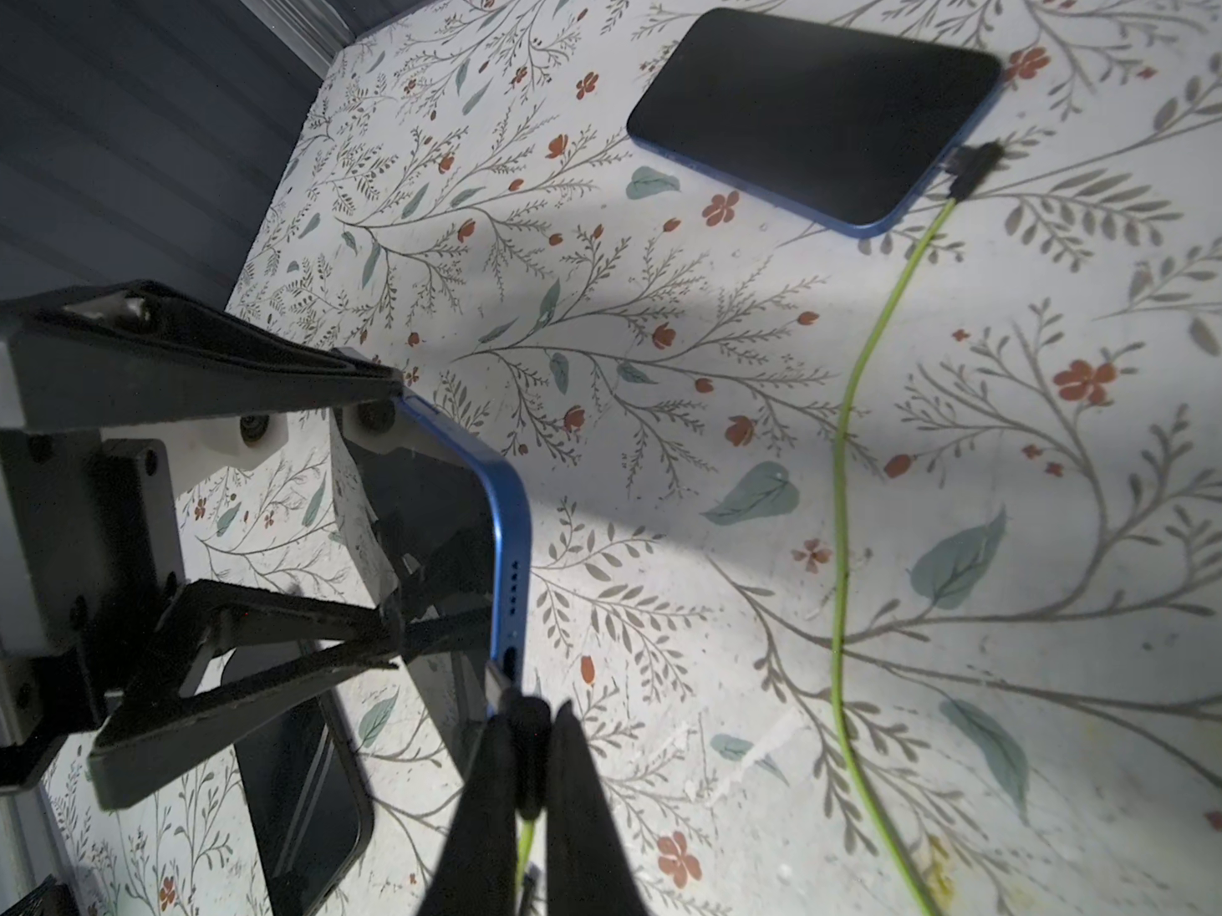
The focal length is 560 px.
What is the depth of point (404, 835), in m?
0.243
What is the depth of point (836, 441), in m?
0.193
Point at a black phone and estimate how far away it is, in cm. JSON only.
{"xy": [812, 114], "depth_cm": 23.4}
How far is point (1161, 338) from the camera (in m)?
0.154
